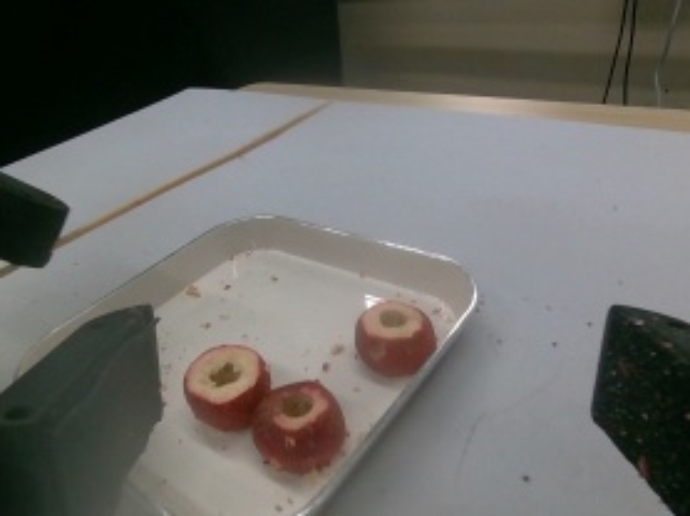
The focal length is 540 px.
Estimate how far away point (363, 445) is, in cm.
15.9
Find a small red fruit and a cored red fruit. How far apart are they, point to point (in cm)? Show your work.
Small red fruit: at (227, 375), depth ≈ 19.7 cm
Cored red fruit: at (299, 422), depth ≈ 16.6 cm
Difference in the image plane ≈ 3.0 cm
Depth difference = 19.7 - 16.6 = 3.1 cm
Distance = sqrt(difference in the image plane^2 + depth difference^2) = sqrt(3.0^2 + 3.1^2) = 4.3 cm
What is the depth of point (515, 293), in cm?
23.6
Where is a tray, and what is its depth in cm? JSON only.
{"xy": [266, 286], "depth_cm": 26.4}
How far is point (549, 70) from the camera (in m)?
1.380
